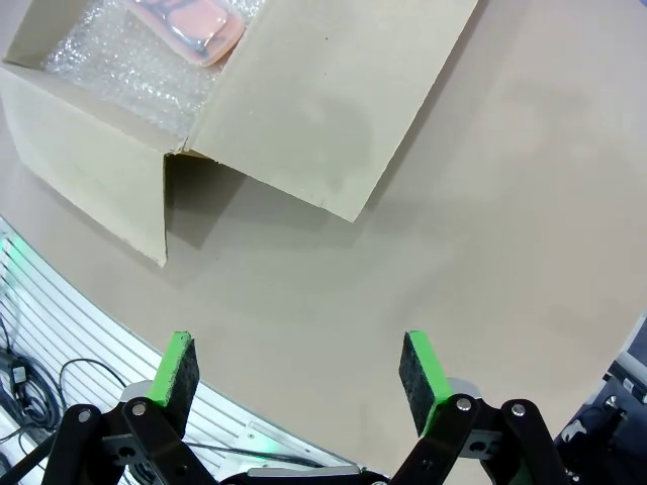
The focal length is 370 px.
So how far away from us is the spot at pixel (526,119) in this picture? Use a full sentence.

The spot at pixel (526,119) lies at roughly 10.3 in from the camera.

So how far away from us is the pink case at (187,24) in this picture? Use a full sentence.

The pink case at (187,24) lies at roughly 10.9 in from the camera.

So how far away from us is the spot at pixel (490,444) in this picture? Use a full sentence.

The spot at pixel (490,444) lies at roughly 3.6 in from the camera.

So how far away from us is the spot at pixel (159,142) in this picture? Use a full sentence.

The spot at pixel (159,142) lies at roughly 8.1 in from the camera.

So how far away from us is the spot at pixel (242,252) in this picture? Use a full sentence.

The spot at pixel (242,252) lies at roughly 12.2 in from the camera.

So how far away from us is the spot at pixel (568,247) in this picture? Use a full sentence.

The spot at pixel (568,247) lies at roughly 10.7 in from the camera.

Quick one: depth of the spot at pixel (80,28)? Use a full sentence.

The z-distance from the camera to the spot at pixel (80,28) is 10.8 in.

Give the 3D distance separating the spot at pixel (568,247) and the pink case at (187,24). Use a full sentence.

The direct distance between the spot at pixel (568,247) and the pink case at (187,24) works out to 15.6 in.

